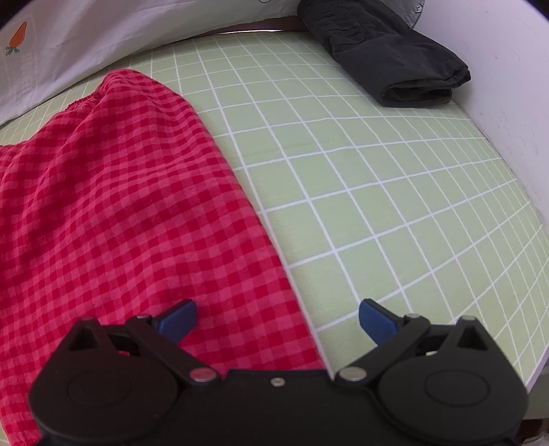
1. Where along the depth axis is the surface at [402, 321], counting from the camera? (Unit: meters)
0.089
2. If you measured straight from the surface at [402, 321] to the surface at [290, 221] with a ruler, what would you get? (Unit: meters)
0.119
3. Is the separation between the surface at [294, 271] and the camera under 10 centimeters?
no
